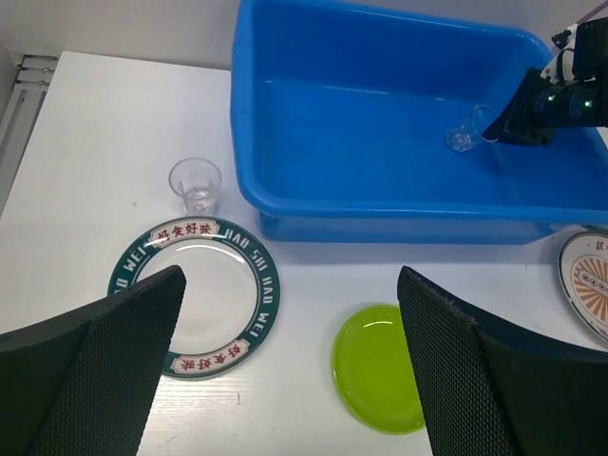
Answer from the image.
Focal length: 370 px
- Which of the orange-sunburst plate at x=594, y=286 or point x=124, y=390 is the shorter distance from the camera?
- point x=124, y=390
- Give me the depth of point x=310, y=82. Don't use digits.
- sixty-six centimetres
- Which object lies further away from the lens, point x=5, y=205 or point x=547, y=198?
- point x=547, y=198
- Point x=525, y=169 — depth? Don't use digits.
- sixty-three centimetres
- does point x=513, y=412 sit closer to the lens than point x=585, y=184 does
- yes
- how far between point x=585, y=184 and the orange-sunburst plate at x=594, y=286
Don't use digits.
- seventeen centimetres
